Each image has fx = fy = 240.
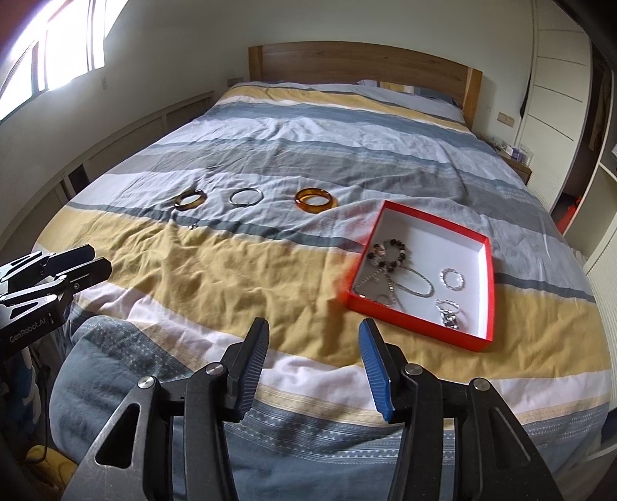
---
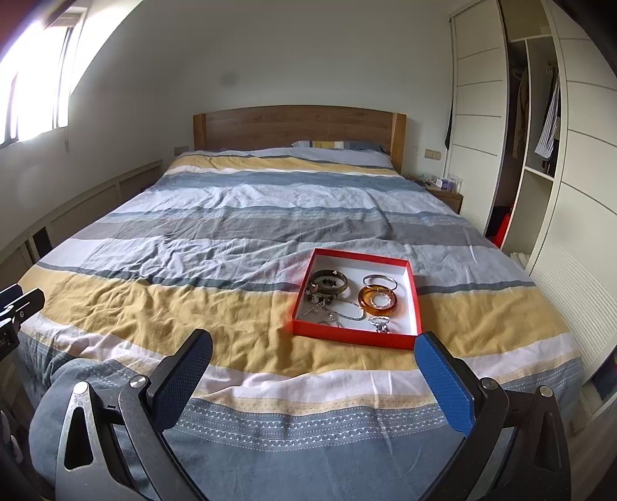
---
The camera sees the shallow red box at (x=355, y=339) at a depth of 0.34m.
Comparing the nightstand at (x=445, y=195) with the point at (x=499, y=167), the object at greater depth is the nightstand at (x=445, y=195).
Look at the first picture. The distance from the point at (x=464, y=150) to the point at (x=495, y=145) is 1.11m.
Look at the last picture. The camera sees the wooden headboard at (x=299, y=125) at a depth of 1.73m.
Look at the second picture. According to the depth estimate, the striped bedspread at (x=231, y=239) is 0.61m from the camera.
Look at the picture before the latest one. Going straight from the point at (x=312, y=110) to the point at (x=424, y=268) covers 1.06m.
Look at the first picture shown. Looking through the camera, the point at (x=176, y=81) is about 1.24m away.
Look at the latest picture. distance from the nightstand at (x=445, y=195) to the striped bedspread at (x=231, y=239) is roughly 1.75m
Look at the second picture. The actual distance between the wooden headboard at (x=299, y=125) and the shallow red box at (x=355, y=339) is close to 1.87m.
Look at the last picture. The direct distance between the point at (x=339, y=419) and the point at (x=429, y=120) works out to 2.31m.
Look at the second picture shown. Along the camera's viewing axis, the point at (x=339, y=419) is 0.24m out.
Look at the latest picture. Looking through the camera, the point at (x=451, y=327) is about 0.36m away.
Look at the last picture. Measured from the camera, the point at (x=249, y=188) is 1.03m away.
